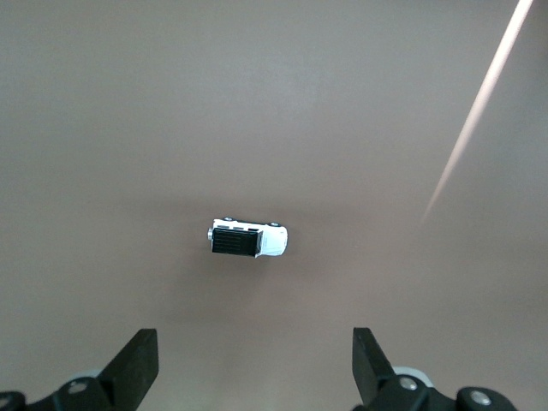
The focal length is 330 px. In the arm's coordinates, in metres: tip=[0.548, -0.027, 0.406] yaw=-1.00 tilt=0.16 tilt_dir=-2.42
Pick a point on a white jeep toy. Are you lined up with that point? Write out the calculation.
White jeep toy: at (233, 235)
Where the gripper would land: (264, 187)
Error right in the image ≈ -0.052 m
Error up in the image ≈ -0.069 m
Image right, in the arm's axes = (cos(yaw), sin(yaw)) = (cos(-1.00), sin(-1.00)) = (0.540, -0.841)
Image up, in the arm's axes = (-sin(yaw), cos(yaw)) = (0.841, 0.540)
Move = error right * image right + error up * image up = -0.052 * (0.540, -0.841) + (-0.069) * (0.841, 0.540) = (-0.086, 0.006) m
New position = tip + move = (0.548, -0.027) + (-0.086, 0.006) = (0.462, -0.021) m
Length of the move = sqrt((-0.086)^2 + 0.006^2) = 0.086 m
Lined up (within 0.02 m)? 0.086 >= 0.02, so no
